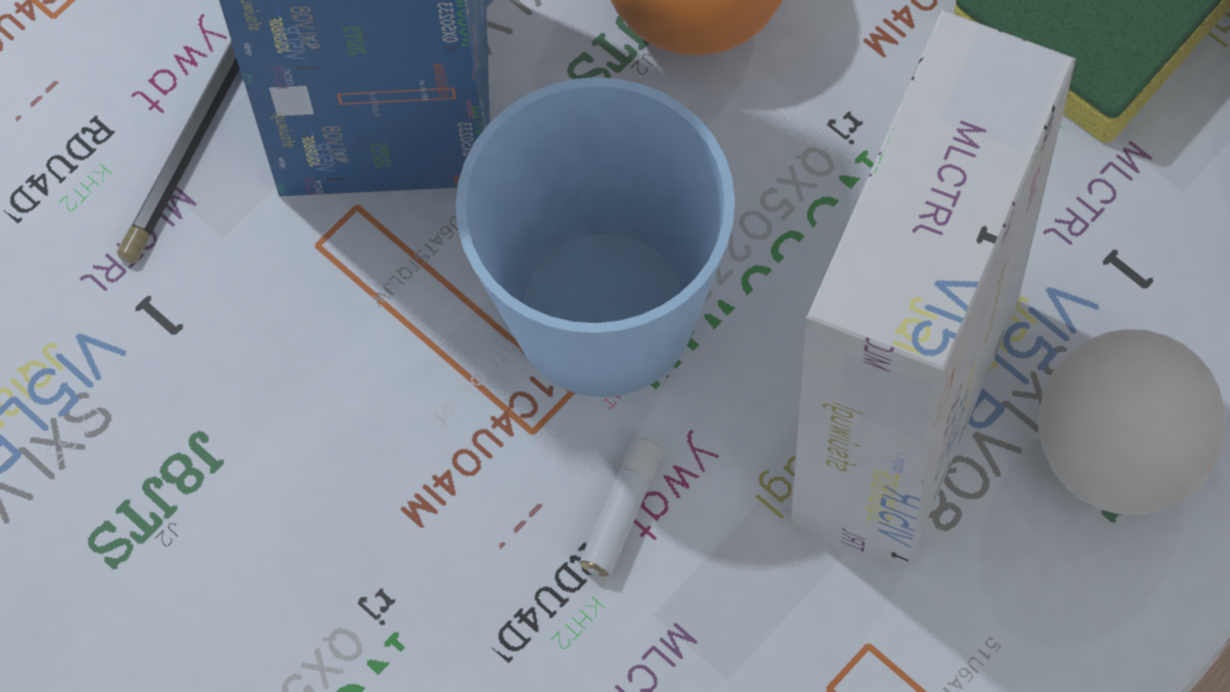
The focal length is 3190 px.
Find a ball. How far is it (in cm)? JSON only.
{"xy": [1132, 421], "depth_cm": 95.0}
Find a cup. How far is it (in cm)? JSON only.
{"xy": [597, 229], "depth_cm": 103.0}
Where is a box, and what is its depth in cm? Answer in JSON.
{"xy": [923, 285], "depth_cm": 84.0}
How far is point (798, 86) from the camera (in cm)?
105.4
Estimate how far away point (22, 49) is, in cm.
106.7
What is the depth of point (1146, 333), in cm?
97.1
